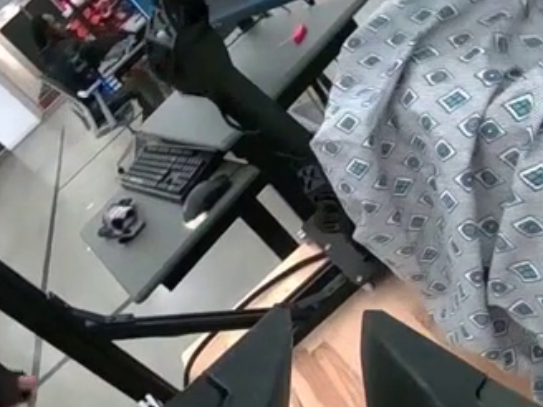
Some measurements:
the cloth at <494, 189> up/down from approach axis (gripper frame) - down: 4.8 cm
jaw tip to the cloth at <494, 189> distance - 32.4 cm
